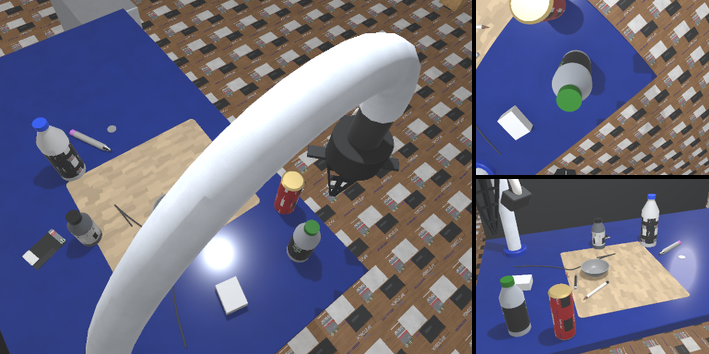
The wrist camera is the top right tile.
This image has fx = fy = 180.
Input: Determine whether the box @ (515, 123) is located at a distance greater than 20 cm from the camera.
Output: yes
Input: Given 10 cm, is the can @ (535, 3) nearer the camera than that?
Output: no
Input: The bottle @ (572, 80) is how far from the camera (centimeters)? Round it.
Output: 23
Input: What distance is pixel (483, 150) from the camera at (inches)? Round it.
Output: 17
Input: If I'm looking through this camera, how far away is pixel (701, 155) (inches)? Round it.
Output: 61
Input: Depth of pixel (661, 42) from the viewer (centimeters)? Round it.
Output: 112
